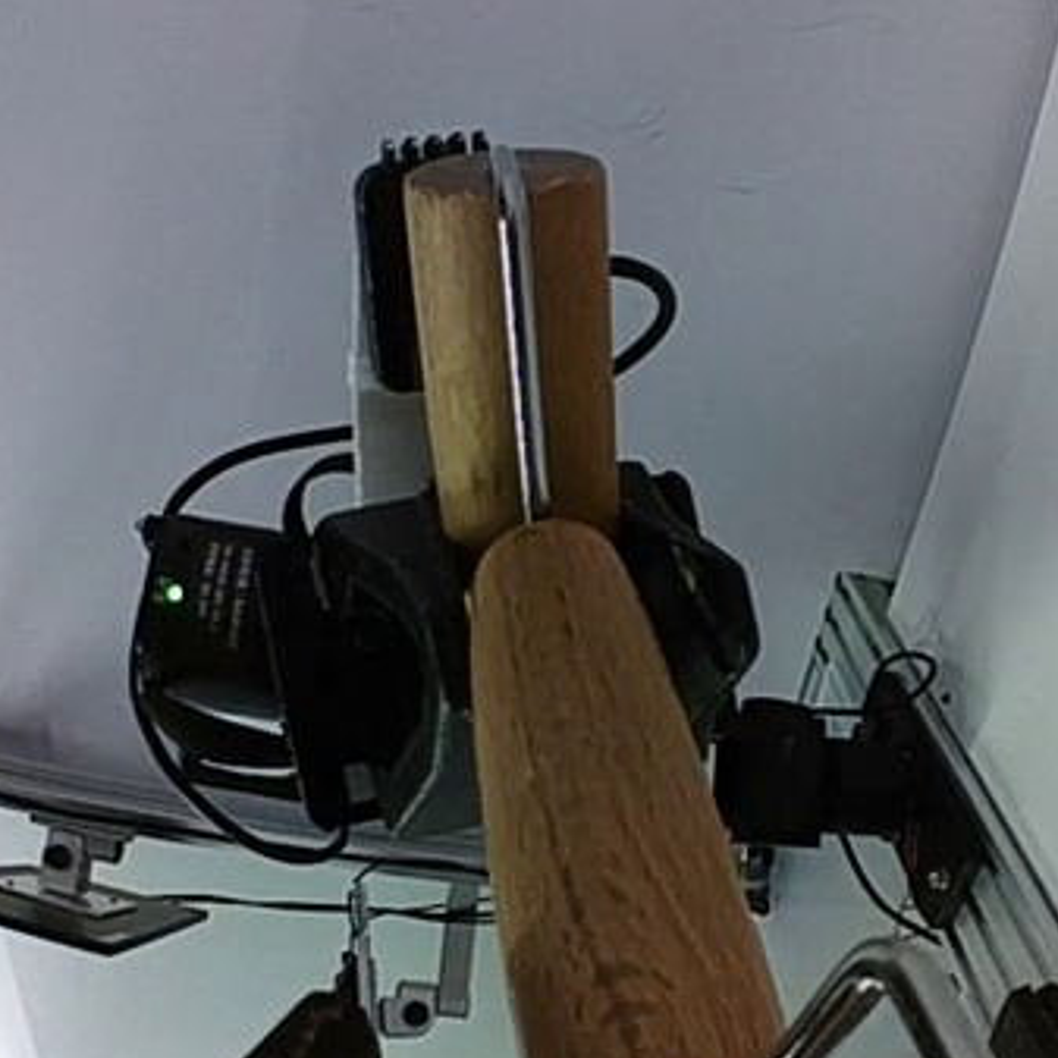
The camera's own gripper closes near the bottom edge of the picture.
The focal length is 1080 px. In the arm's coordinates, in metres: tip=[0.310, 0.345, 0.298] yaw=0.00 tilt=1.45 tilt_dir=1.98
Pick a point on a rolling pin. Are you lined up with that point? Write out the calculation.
Rolling pin: pixel (566, 707)
Where the gripper would land, going straight down: right of the picture
Gap right in the picture ≈ -0.011 m
Gap up in the picture ≈ 0.040 m
Picture right, in the arm's axes = (cos(yaw), sin(yaw)) = (cos(0.00), sin(0.00)) = (1.000, 0.000)
Picture up, in the arm's axes = (-sin(yaw), cos(yaw)) = (0.000, 1.000)
Move = gap right × picture right + gap up × picture up = -0.011 × (1.000, 0.000) + 0.040 × (0.000, 1.000) = (-0.011, 0.040) m
New position = tip + move = (0.310, 0.345) + (-0.011, 0.040) = (0.299, 0.385) m
Length of the move = √((-0.011)² + 0.040²) = 0.041 m
Lined up (within 0.02 m)? 0.041 ≥ 0.02, so no
